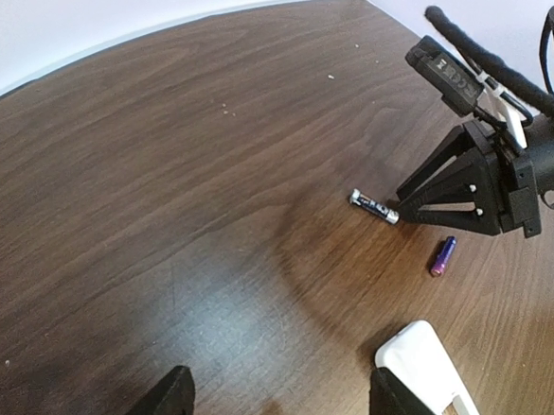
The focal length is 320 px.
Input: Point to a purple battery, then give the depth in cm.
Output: [444, 255], 24 centimetres
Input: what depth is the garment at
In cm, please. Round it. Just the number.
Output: Not visible
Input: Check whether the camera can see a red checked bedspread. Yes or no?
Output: No
